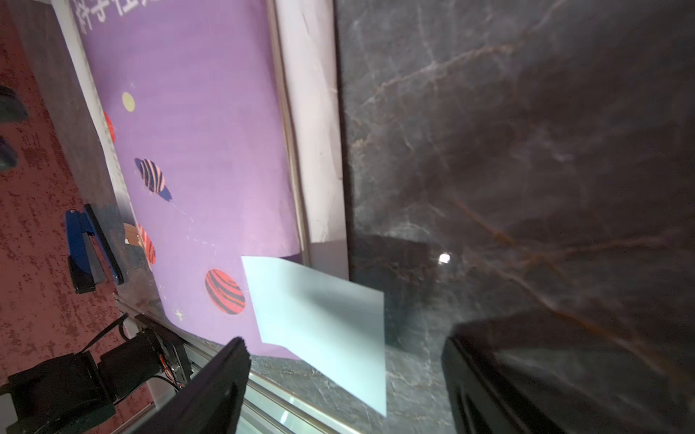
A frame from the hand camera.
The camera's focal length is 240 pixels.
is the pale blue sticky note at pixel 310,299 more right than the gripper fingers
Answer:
no
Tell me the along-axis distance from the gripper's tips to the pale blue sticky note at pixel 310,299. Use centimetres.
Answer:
approximately 3.4cm
